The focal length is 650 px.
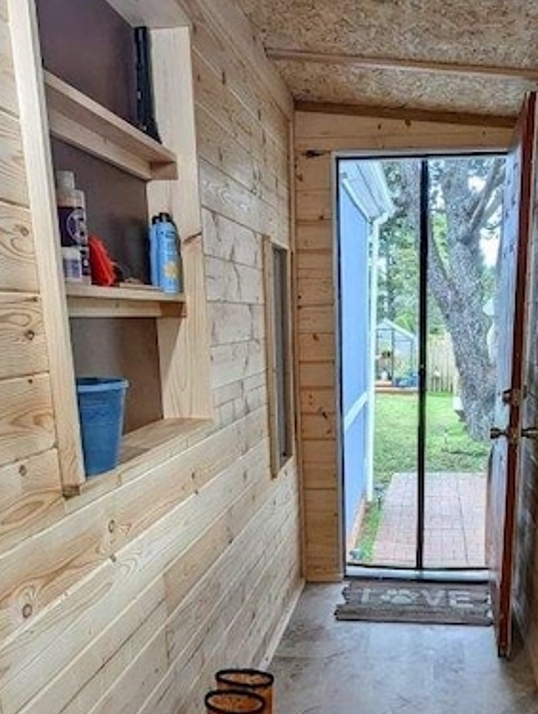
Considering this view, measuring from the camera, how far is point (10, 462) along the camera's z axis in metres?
1.13

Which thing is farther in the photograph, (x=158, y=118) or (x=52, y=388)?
(x=158, y=118)

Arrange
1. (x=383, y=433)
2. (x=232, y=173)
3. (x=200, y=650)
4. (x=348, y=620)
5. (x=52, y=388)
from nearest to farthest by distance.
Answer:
(x=52, y=388) < (x=200, y=650) < (x=232, y=173) < (x=348, y=620) < (x=383, y=433)

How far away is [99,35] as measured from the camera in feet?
6.44

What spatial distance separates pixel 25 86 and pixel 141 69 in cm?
84

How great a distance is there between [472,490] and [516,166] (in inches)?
134

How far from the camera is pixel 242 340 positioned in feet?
8.40

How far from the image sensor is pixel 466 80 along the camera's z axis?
2984mm

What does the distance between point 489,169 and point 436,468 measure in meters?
2.81

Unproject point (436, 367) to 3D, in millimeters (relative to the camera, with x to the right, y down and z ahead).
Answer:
(1866, 167, 7021)

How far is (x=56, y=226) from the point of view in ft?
4.24

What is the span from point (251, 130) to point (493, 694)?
250 centimetres

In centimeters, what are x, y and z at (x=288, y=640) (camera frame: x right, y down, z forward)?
(9, 140, 296)

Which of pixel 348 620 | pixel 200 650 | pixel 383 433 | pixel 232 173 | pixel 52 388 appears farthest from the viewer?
pixel 383 433

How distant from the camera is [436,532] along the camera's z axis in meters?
4.59

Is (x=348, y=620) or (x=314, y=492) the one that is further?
(x=314, y=492)

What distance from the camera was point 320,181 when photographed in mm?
3632

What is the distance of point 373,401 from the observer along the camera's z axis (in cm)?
668

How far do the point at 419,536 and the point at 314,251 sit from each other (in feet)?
5.94

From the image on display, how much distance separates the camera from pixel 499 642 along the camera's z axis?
2.68 metres

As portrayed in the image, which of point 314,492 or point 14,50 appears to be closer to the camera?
point 14,50

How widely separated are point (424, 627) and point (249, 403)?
1492 millimetres

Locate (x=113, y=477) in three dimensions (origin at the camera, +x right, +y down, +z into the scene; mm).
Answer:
(-339, 284, 1469)
